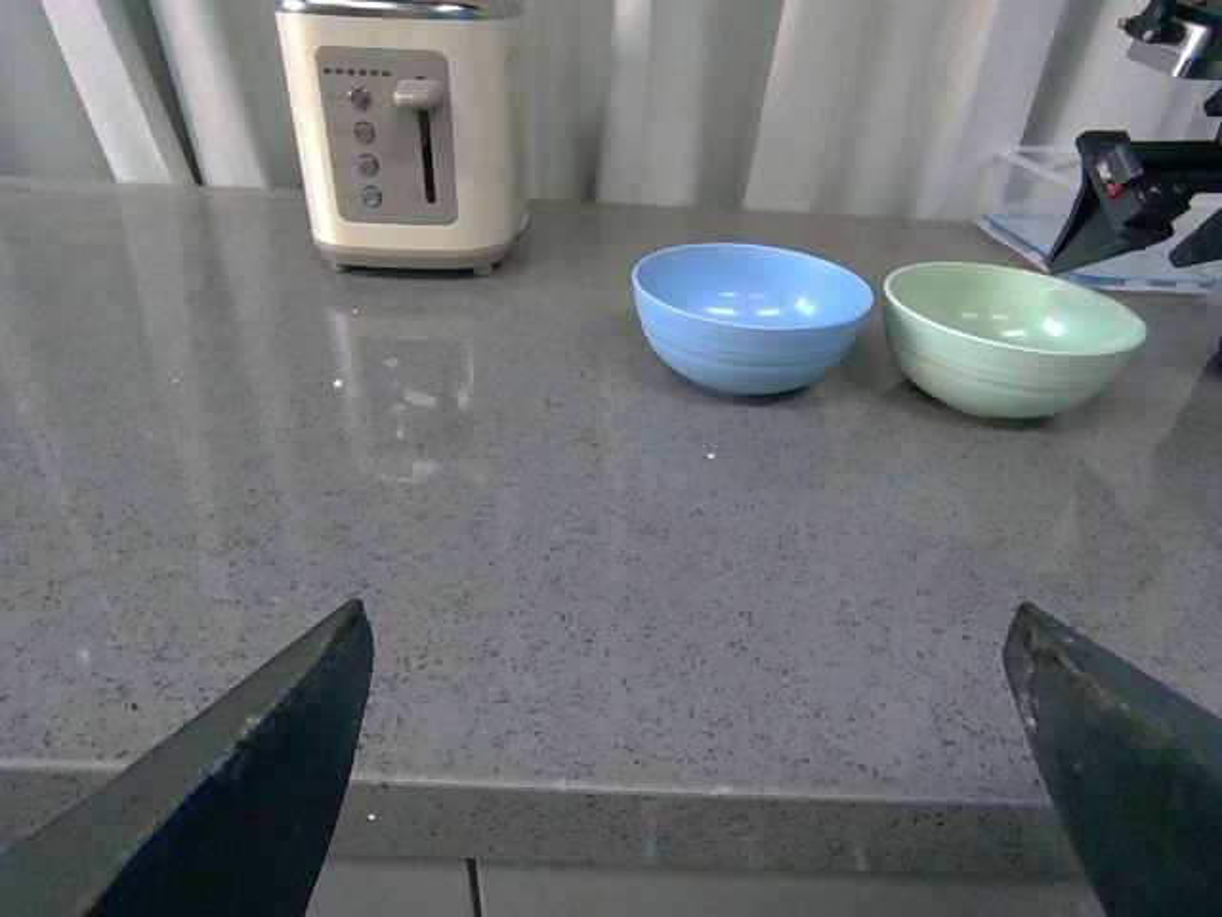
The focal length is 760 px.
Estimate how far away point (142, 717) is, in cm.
23.3
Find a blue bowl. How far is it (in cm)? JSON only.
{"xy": [739, 297], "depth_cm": 48.3}
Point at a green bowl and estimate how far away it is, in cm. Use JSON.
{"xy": [1037, 354], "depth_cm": 35.9}
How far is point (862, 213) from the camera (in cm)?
79.1
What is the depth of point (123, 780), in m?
0.067
